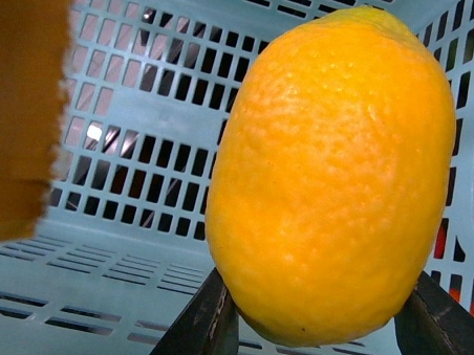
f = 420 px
Looking at the picture, what's the actual width of the lemon? Tell me briefly.

From the image, the width of the lemon is estimated at 4.6 centimetres.

how long is the lemon actually, not in the image
Tell me briefly.

The estimated length of the lemon is 7.4 centimetres.

